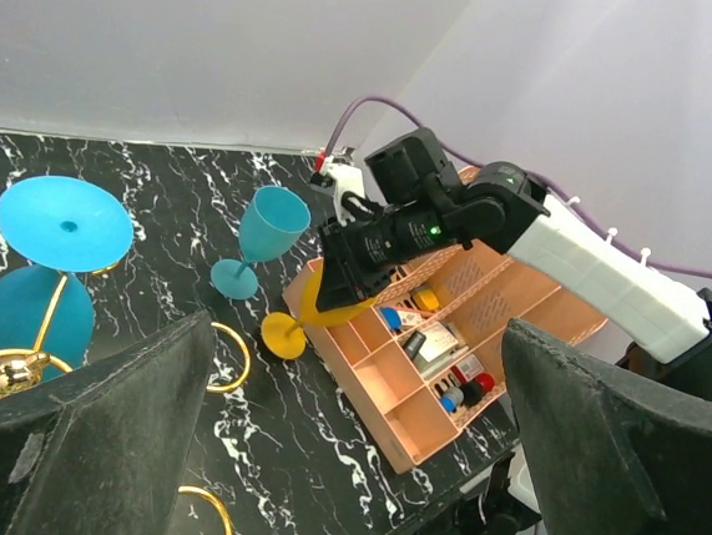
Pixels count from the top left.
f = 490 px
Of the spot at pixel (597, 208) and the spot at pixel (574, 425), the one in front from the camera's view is the spot at pixel (574, 425).
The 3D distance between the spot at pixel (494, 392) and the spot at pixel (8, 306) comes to 0.715 meters.
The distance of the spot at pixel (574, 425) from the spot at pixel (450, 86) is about 0.992 meters.
